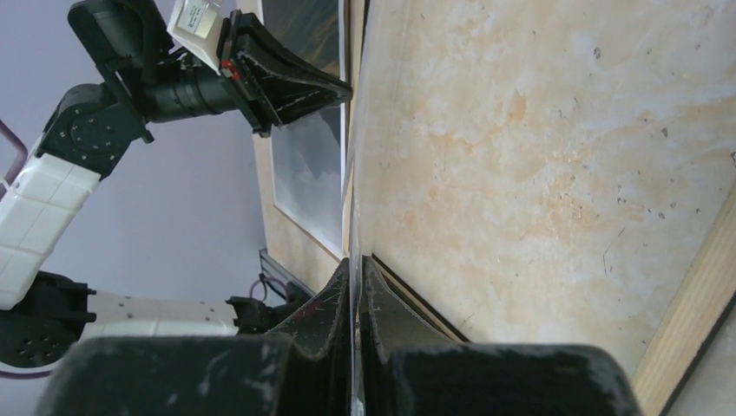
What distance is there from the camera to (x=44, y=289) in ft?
1.401

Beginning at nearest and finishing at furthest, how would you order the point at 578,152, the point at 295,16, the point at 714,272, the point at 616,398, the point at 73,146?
the point at 616,398, the point at 714,272, the point at 578,152, the point at 73,146, the point at 295,16

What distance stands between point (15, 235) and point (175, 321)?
0.672ft

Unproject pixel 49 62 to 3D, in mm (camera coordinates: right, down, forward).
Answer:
(-576, -268, 671)

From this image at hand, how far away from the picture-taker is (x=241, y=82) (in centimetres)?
32.9

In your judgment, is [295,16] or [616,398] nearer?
[616,398]

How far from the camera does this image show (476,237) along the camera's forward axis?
12.04 inches

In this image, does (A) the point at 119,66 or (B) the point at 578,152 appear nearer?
(B) the point at 578,152

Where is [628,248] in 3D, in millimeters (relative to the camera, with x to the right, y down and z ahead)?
(146, 21, 208)

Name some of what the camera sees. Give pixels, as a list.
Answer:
- clear pane [351,173]

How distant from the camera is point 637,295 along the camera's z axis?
0.684ft

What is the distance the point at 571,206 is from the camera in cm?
23.3

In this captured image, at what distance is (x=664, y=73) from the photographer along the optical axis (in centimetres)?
18.1

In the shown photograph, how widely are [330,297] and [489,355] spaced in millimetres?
70

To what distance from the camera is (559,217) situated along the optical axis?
241 millimetres

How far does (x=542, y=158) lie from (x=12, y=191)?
45.5 cm

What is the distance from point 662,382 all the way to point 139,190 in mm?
865

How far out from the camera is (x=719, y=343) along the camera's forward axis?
0.593 ft
